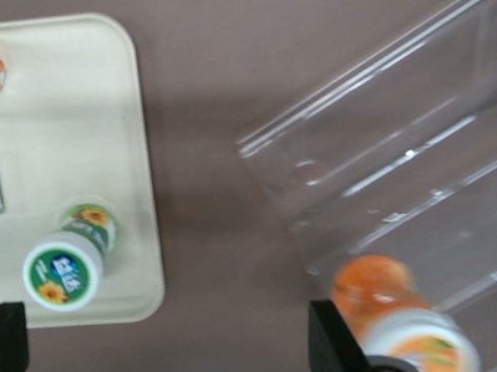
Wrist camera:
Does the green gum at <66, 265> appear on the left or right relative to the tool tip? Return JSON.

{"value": "left"}

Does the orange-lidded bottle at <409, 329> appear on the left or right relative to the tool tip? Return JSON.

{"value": "right"}

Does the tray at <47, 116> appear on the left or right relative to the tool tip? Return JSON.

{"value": "left"}

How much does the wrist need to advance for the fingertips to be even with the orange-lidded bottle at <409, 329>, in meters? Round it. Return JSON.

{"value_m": 0.08}

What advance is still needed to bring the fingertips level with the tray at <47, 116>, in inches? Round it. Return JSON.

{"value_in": 10}

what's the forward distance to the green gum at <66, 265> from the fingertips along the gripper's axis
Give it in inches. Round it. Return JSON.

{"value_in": 7}

